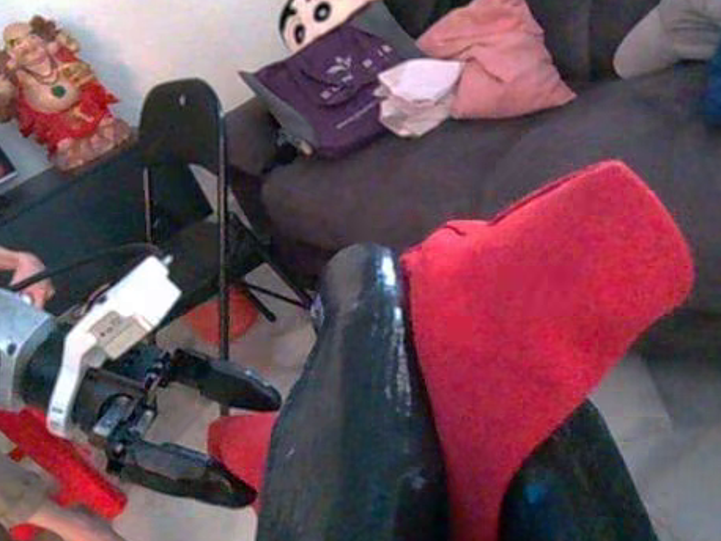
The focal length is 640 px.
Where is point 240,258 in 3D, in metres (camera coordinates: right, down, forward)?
(-0.209, -0.021, 1.080)

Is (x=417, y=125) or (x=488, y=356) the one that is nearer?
(x=488, y=356)

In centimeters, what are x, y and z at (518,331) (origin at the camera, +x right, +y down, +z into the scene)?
(1.5, 0.6, 6.1)

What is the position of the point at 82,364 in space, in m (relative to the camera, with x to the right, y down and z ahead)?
(-0.143, 0.048, 0.322)

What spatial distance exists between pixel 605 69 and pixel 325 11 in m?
0.538

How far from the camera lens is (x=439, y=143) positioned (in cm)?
99.6

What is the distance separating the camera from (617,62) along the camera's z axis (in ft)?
3.009

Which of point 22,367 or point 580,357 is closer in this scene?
point 580,357

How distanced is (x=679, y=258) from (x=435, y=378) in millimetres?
26

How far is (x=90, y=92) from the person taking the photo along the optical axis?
4.879ft

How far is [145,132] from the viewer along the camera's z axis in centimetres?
116.4

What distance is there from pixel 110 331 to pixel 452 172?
70.7 centimetres

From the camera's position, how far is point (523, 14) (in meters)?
0.990

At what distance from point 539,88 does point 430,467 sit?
97.8cm

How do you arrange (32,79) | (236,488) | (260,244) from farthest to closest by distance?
(32,79)
(260,244)
(236,488)

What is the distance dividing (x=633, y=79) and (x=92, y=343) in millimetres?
840

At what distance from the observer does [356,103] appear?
112.8cm

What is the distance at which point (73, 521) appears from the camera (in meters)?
0.951

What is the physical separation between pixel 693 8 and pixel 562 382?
940 mm

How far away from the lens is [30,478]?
94.7 cm

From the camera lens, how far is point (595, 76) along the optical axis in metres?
0.978

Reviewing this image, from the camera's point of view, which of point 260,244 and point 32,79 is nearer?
point 260,244

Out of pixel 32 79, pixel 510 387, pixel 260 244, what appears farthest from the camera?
pixel 32 79
